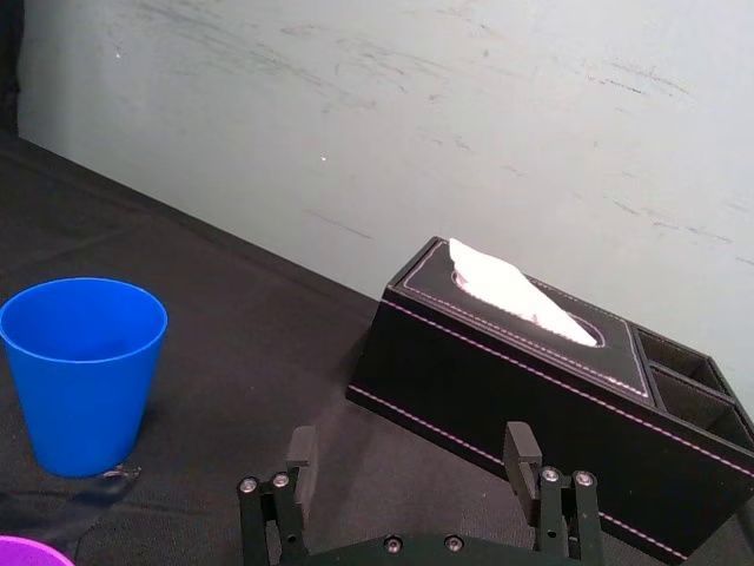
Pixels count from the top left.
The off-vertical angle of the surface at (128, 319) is 8 degrees.
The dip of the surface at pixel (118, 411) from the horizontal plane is 83 degrees.
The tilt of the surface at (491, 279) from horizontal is 40 degrees.
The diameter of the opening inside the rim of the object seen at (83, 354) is 6.1cm.
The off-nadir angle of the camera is 63 degrees.
